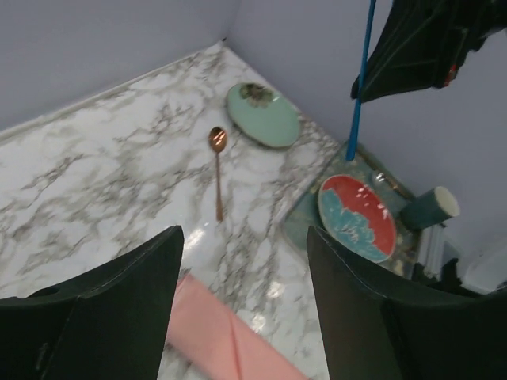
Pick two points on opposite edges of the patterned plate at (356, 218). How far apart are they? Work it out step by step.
Actual size: about 21.5 cm
Edges: (322, 184), (391, 253)
Size in the image = sqrt((391 - 322)^2 + (253 - 184)^2) = 98 px
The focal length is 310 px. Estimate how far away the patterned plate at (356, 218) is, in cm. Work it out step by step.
Distance = focal length * actual size / size in the image = 310 * 21.5 / 98 = 68.0 cm
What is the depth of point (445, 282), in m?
0.607
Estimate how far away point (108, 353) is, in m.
0.076
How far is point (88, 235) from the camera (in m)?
0.443
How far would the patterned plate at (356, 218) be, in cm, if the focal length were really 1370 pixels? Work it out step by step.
Distance = focal length * actual size / size in the image = 1370 * 21.5 / 98 = 300.6 cm
